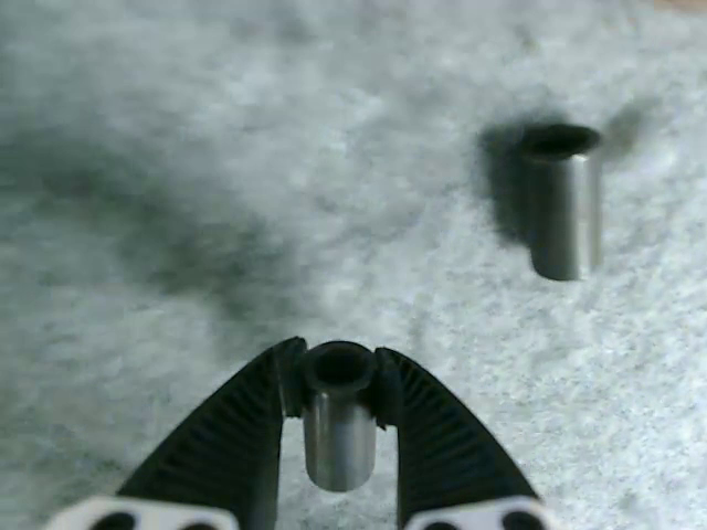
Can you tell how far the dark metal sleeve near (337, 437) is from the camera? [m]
Approximately 0.114 m
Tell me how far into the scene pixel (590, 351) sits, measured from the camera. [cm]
Approximately 16.0 cm
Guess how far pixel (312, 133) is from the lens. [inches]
Approximately 4.5 in
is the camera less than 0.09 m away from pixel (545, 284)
Nope
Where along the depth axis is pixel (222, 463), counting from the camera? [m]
Approximately 0.084 m
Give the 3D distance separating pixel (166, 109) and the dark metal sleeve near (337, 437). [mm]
Approximately 82 mm
